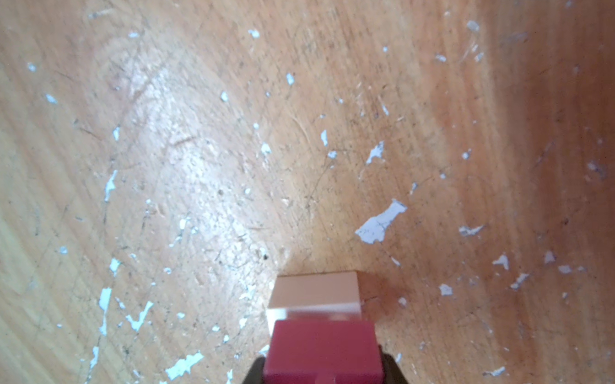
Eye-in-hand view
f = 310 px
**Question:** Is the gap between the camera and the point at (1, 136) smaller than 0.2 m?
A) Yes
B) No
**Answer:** A

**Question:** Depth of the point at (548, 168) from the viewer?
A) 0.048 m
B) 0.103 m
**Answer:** B

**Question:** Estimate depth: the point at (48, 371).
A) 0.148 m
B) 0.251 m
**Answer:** A

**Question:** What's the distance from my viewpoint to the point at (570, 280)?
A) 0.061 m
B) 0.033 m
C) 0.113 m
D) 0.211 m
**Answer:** C

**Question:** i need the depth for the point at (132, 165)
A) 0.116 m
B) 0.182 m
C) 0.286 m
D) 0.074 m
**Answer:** A

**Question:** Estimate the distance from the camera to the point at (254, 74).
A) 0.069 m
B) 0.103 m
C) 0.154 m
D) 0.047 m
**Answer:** B

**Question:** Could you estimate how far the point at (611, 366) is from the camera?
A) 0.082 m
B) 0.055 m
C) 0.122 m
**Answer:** C

